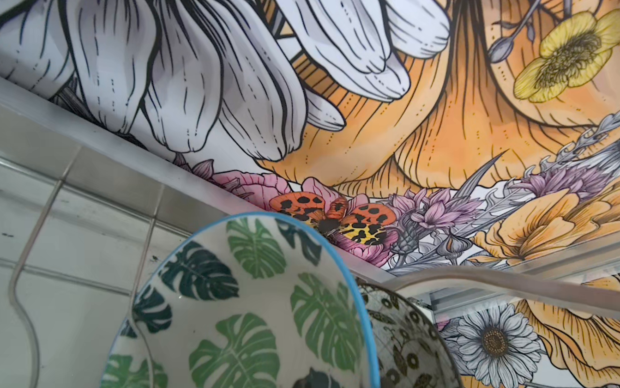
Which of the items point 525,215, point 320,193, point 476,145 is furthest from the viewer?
point 525,215

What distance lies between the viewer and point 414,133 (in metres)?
0.241

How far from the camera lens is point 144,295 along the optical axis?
142 mm

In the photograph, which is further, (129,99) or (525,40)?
(129,99)

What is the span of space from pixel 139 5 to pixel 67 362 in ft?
0.543

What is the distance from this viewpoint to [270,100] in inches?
8.58

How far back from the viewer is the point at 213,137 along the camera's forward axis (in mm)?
245

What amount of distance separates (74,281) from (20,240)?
28 mm

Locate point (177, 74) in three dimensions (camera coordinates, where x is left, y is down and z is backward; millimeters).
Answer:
(79, -67, -205)

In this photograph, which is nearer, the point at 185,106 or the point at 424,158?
the point at 185,106

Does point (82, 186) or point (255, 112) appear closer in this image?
point (82, 186)

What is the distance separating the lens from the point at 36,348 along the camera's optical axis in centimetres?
14.5

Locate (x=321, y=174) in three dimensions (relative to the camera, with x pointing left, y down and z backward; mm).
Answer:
(-11, -15, -280)

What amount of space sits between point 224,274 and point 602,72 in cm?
27.2

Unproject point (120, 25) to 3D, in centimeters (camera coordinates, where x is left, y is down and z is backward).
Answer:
(9.9, -8.3, -18.3)

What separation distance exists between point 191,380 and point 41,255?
0.092 metres

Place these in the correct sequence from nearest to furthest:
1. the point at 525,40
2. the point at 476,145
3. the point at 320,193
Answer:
the point at 525,40, the point at 476,145, the point at 320,193

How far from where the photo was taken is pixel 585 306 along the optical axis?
0.136 metres

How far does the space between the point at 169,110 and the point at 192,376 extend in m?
0.160

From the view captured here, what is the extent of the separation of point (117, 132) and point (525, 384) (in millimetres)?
565

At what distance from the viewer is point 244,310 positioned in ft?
0.485

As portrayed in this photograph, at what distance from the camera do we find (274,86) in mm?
211

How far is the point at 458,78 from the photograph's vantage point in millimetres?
205
